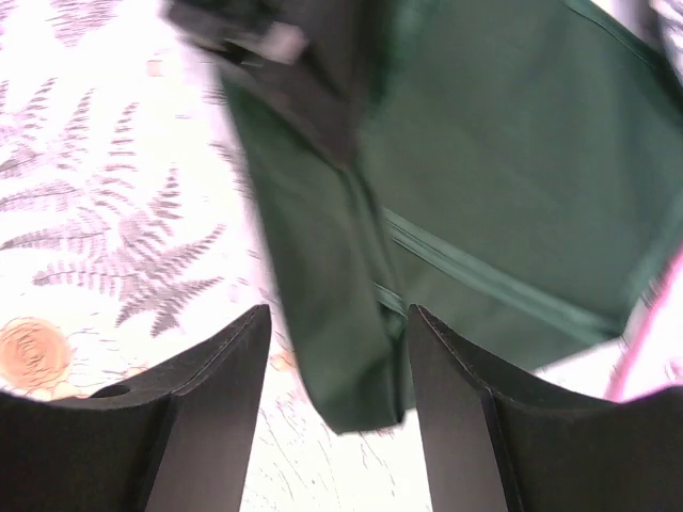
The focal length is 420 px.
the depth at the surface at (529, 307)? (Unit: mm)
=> 246
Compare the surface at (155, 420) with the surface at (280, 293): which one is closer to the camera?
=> surface at (155, 420)
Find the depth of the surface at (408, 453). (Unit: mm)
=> 251
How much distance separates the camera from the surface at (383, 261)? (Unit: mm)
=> 231
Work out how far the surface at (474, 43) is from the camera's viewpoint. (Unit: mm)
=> 219
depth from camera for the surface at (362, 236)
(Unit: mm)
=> 228
